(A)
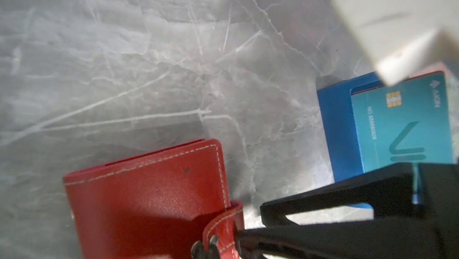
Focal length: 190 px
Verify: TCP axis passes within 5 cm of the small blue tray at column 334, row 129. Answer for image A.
no
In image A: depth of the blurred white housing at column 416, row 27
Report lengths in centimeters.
4.6 cm
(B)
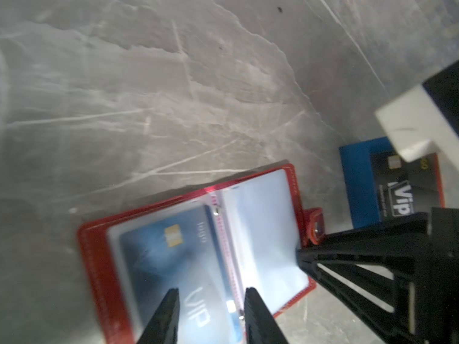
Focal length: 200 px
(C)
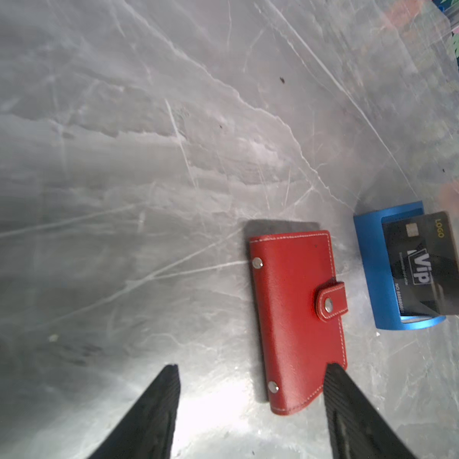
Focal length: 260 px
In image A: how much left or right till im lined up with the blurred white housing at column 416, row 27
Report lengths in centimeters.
right by 5.2 cm
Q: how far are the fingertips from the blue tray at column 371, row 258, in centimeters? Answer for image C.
18.9 cm
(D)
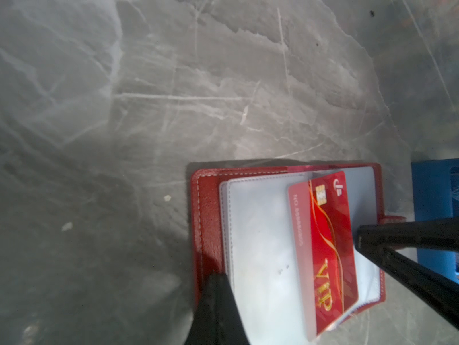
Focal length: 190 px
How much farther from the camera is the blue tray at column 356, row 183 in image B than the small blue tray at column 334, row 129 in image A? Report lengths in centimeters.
4.0 cm
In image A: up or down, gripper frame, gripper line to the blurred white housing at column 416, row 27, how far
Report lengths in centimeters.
up by 9.2 cm
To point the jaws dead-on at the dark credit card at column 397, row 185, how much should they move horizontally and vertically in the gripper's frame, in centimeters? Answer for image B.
right by 17.3 cm and up by 0.0 cm
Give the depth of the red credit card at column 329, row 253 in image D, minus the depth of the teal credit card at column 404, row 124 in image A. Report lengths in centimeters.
-2.8 cm
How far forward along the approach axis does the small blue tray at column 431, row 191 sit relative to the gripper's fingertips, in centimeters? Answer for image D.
8.8 cm
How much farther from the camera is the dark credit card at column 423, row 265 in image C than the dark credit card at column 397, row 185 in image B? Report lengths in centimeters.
4.3 cm
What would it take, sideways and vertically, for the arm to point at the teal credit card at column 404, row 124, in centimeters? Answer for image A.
right by 15.3 cm and up by 3.7 cm
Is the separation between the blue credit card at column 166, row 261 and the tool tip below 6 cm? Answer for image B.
yes
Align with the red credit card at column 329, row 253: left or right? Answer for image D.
right
